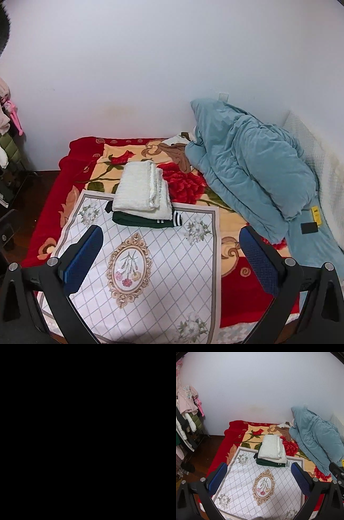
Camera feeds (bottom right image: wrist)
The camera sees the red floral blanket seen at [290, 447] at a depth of 94.6 cm.
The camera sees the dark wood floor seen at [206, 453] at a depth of 134.9 cm.
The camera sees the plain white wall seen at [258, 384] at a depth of 97.2 cm.
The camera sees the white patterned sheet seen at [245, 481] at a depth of 63.8 cm.
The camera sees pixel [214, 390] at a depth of 100.9 cm.
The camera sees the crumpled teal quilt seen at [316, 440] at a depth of 81.2 cm.
